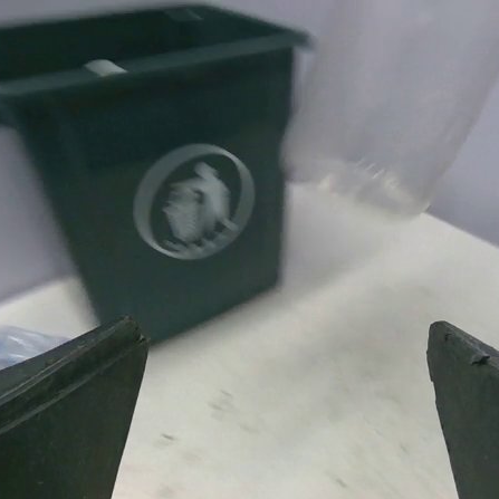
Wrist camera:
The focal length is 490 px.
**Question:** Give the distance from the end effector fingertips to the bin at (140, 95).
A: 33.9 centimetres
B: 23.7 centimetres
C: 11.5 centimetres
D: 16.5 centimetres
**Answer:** A

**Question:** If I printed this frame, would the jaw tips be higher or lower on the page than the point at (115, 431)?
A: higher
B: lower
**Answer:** A

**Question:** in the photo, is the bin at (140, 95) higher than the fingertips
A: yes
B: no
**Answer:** A

